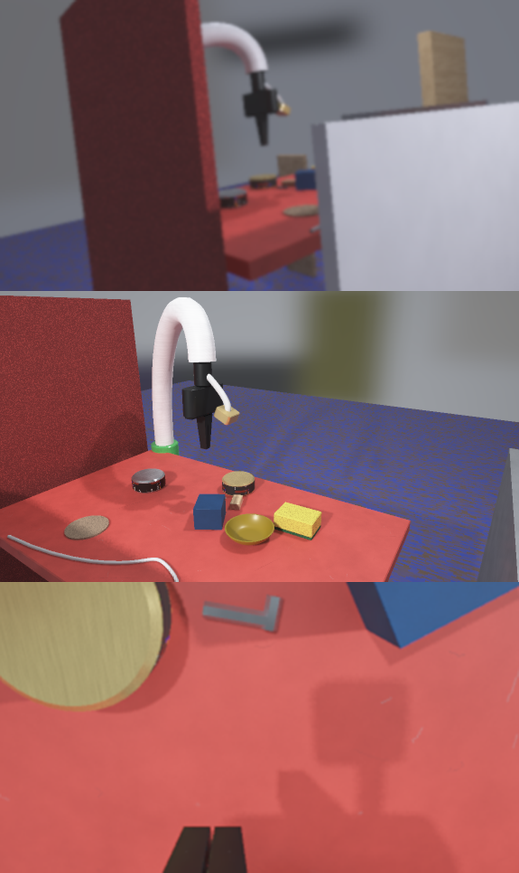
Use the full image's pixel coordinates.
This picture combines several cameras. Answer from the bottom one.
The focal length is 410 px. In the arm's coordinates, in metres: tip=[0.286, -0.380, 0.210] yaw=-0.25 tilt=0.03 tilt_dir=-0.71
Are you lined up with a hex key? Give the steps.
Hex key: at (246, 614)
Spot straight below the gripper: (228, 697)
Error right in the picture ~ 0.011 m
Error up in the picture ~ 0.043 m
Picture right, in the arm's axes = (cos(yaw), sin(yaw)) = (cos(-0.25), sin(-0.25)) = (0.969, -0.247)
Picture up, in the arm's axes = (-sin(yaw), cos(yaw)) = (0.247, 0.969)
Move = error right * picture right + error up * picture up = 0.011 * (0.969, -0.247) + 0.043 * (0.247, 0.969) = (0.021, 0.039) m
New position = tip + move = (0.286, -0.380) + (0.021, 0.039) = (0.307, -0.341) m
Distance to move = sqrt(0.021**2 + 0.039**2) = 0.044 m
Lined up (within 0.02 m)? 0.044 >= 0.02, so no
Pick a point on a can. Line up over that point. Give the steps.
Can: at (62, 604)
Spot straight below the gripper: (228, 697)
Error right in the picture ~ -0.065 m
Error up in the picture ~ 0.052 m
Picture right, in the arm's axes = (cos(yaw), sin(yaw)) = (cos(-0.25), sin(-0.25)) = (0.969, -0.247)
Picture up, in the arm's axes = (-sin(yaw), cos(yaw)) = (0.247, 0.969)
Move = error right * picture right + error up * picture up = -0.065 * (0.969, -0.247) + 0.052 * (0.247, 0.969) = (-0.050, 0.066) m
New position = tip + move = (0.286, -0.380) + (-0.050, 0.066) = (0.236, -0.314) m
Distance to move = sqrt((-0.050)**2 + 0.066**2) = 0.083 m
Lined up before moving (within 0.02 m)? 0.083 >= 0.02, so no
